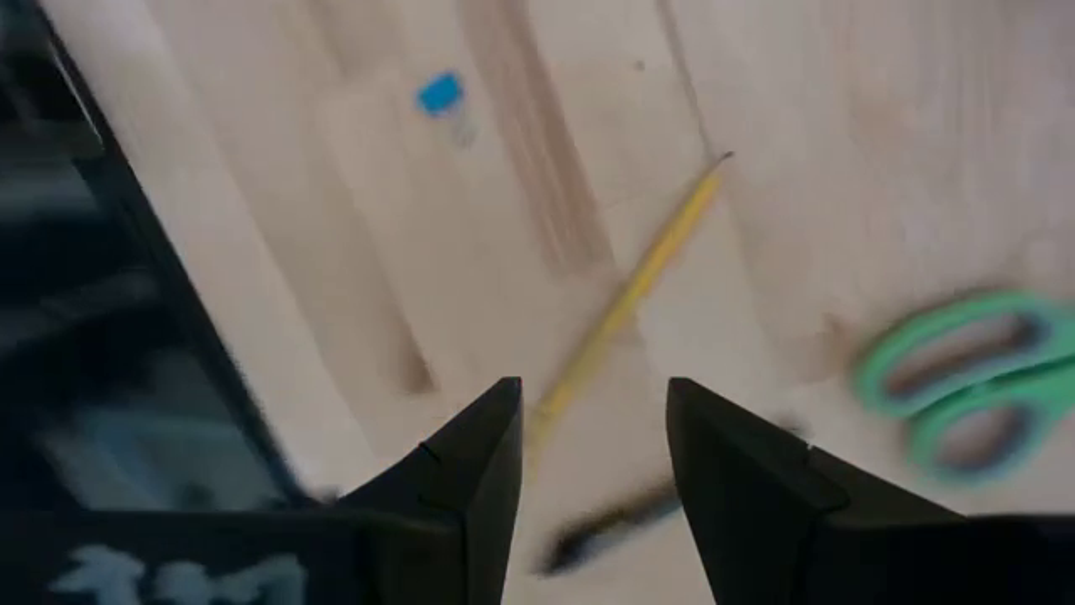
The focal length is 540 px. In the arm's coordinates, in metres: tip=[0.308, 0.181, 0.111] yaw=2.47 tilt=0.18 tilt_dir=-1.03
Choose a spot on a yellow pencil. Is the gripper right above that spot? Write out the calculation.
Yellow pencil: at (550, 409)
Spot straight below the gripper: (615, 268)
Gap right in the picture: about -0.025 m
Gap up in the picture: about -0.065 m
Picture right, in the arm's axes = (cos(yaw), sin(yaw)) = (cos(2.47), sin(2.47)) = (-0.783, 0.622)
Picture up, in the arm's axes = (-sin(yaw), cos(yaw)) = (-0.622, -0.783)
Move = gap right * picture right + gap up * picture up = -0.025 * (-0.783, 0.622) + (-0.065) * (-0.622, -0.783) = (0.060, 0.035) m
Target = tip + move = (0.308, 0.181) + (0.060, 0.035) = (0.368, 0.216) m
Distance to move = sqrt(0.060^2 + 0.035^2) = 0.069 m
Lined up (within 0.02 m)? 0.069 >= 0.02, so no
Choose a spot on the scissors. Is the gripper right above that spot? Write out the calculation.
Scissors: at (1017, 380)
Spot straight below the gripper: (615, 268)
Gap right in the picture: about 0.152 m
Gap up in the picture: about -0.036 m
Picture right, in the arm's axes = (cos(yaw), sin(yaw)) = (cos(2.47), sin(2.47)) = (-0.783, 0.622)
Picture up, in the arm's axes = (-sin(yaw), cos(yaw)) = (-0.622, -0.783)
Move = gap right * picture right + gap up * picture up = 0.152 * (-0.783, 0.622) + (-0.036) * (-0.622, -0.783) = (-0.097, 0.123) m
Target = tip + move = (0.308, 0.181) + (-0.097, 0.123) = (0.211, 0.304) m
Distance to move = sqrt((-0.097)^2 + 0.123^2) = 0.157 m
Lined up (within 0.02 m)? 0.157 >= 0.02, so no
